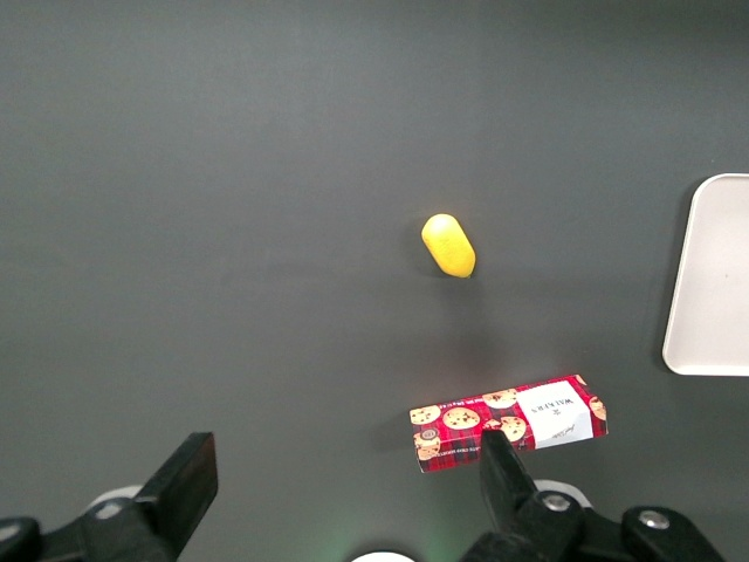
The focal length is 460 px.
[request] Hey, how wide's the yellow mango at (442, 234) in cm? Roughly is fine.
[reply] 4 centimetres.
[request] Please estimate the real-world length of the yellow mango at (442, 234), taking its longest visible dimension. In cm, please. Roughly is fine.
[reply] 8 centimetres.
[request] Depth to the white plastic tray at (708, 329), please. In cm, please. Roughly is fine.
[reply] 60 centimetres.
